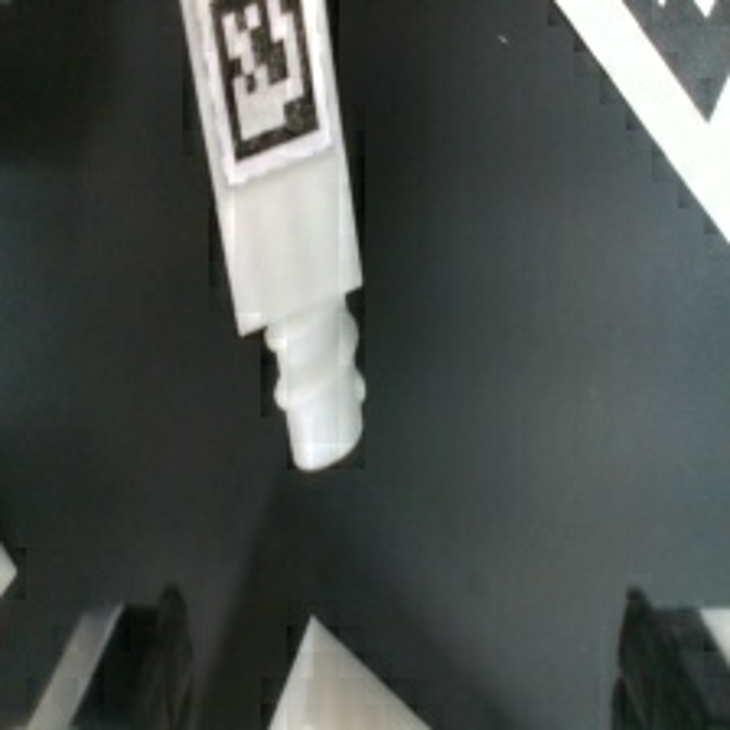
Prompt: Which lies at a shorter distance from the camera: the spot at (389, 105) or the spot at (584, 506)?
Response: The spot at (389, 105).

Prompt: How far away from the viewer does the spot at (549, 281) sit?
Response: 6.1 inches.

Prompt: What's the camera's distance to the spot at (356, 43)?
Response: 5.6 inches.

